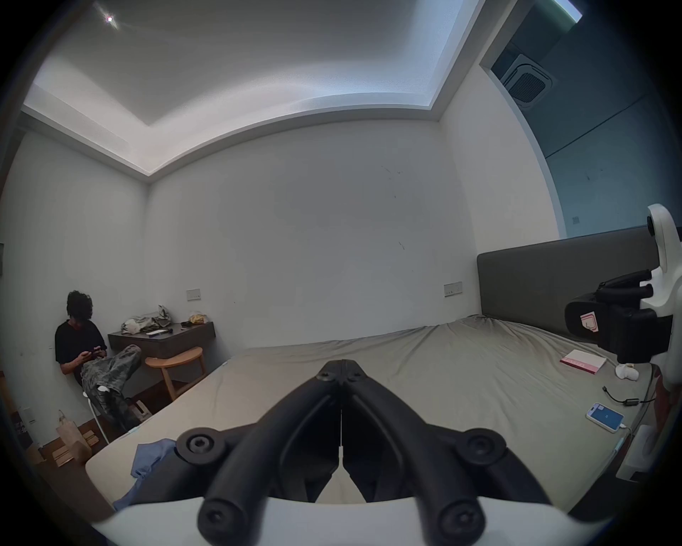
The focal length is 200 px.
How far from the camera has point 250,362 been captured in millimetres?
1154

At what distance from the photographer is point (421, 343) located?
113.5 cm

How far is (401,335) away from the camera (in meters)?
1.351

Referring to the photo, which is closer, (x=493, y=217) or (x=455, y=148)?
(x=493, y=217)

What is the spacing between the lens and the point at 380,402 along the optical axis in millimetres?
69

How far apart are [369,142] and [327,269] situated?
113.9 centimetres

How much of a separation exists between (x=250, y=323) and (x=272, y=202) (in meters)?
0.977

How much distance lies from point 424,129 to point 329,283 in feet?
5.467

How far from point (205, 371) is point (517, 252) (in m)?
2.271

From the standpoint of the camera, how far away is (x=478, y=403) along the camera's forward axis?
0.479m

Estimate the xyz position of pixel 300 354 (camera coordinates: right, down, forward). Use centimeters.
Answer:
(-27.0, 53.8, 125.3)

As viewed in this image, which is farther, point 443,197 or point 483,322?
point 443,197

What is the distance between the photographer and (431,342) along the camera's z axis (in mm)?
1116

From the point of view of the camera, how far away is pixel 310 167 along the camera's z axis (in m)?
1.482

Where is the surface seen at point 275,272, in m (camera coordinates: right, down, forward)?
(-0.498, -0.013, 1.474)

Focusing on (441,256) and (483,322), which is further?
(441,256)

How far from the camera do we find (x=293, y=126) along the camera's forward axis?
1.454 metres

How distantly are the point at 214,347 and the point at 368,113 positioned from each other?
2463 millimetres

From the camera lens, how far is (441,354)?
932 millimetres

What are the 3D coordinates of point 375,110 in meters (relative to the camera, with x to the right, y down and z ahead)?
(0.298, -1.421, 1.364)

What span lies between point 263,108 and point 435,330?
241.3cm
